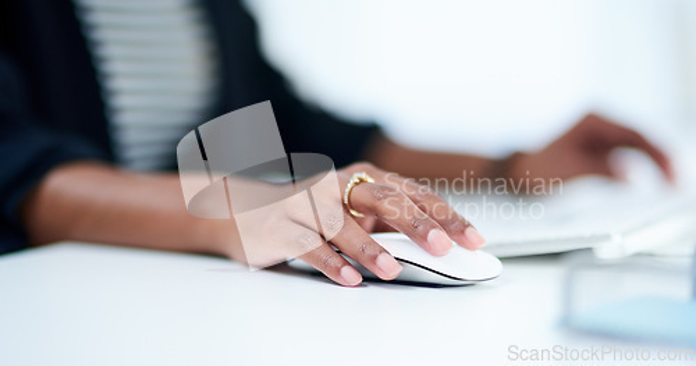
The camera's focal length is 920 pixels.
the white computer mouse near column 429, row 263 size along longest axis	0.103 meters
viewer distance to the white computer mouse near column 429, row 263	0.450 meters
